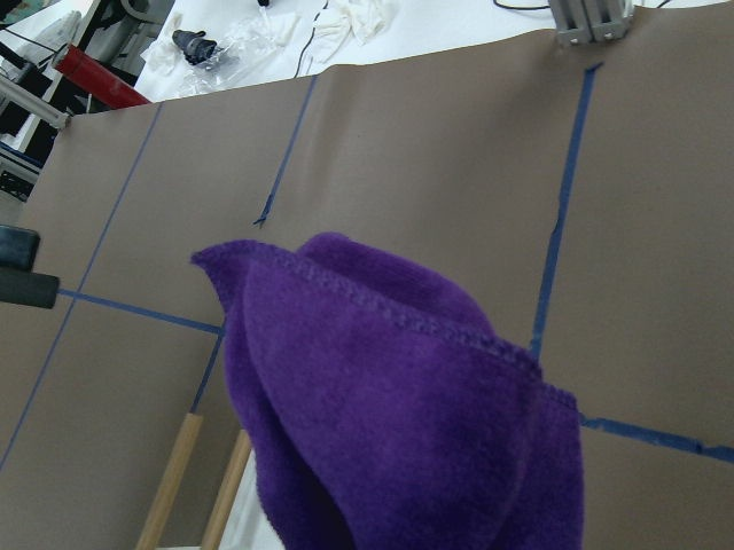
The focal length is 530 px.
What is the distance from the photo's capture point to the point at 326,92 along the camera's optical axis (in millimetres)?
755

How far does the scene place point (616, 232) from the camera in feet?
1.508

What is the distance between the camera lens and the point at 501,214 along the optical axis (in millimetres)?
527

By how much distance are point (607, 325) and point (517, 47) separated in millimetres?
338

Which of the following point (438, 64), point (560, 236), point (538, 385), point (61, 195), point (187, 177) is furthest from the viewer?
point (61, 195)

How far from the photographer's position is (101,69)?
1.130 m

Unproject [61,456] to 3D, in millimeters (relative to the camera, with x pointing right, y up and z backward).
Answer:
(-452, -270, -778)

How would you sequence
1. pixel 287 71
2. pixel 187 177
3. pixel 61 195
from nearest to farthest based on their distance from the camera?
pixel 187 177
pixel 287 71
pixel 61 195

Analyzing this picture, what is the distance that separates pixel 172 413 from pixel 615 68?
2.114 feet

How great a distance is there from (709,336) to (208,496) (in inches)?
20.57

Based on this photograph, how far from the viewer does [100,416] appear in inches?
30.03

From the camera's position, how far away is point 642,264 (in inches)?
17.24

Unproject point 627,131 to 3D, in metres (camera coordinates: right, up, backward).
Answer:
(0.239, 0.131, -0.488)

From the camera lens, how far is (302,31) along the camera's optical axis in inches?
40.51

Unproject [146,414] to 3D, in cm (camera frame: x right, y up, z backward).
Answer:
(-29.7, -18.9, -70.9)

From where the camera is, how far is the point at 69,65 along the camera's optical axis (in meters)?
1.084

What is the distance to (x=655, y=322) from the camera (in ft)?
1.369

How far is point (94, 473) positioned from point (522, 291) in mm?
622

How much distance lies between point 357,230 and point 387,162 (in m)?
0.093

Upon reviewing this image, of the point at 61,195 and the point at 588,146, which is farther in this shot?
the point at 61,195

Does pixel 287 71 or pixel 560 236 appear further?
pixel 287 71

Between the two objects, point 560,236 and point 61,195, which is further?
point 61,195

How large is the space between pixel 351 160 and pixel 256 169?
178 millimetres
